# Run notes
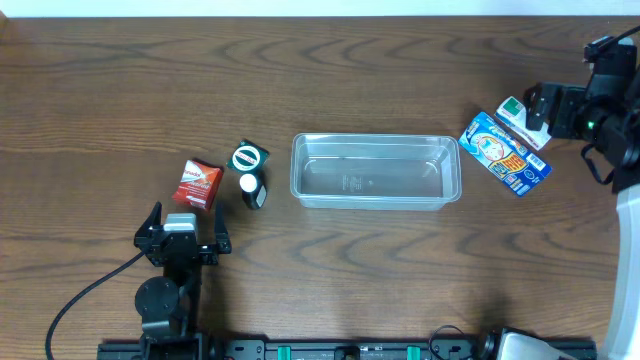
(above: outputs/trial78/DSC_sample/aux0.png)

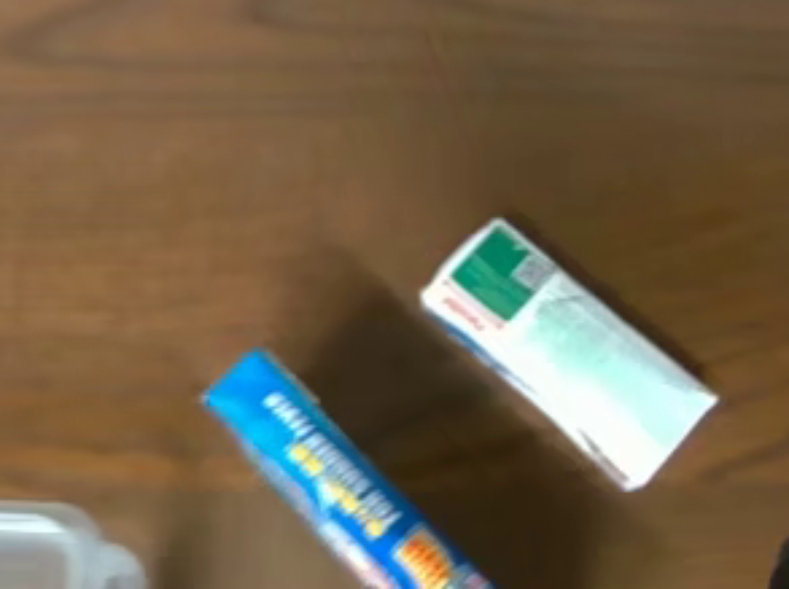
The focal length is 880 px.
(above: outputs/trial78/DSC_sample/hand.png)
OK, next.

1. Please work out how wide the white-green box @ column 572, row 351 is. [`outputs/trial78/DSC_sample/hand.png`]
About 5.3 cm.
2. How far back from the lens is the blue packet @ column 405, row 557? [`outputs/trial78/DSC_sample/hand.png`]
About 27.2 cm.
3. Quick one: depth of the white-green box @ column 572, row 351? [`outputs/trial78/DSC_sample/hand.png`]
About 36.2 cm.
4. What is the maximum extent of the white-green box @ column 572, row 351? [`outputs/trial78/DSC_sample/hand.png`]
About 12.0 cm.
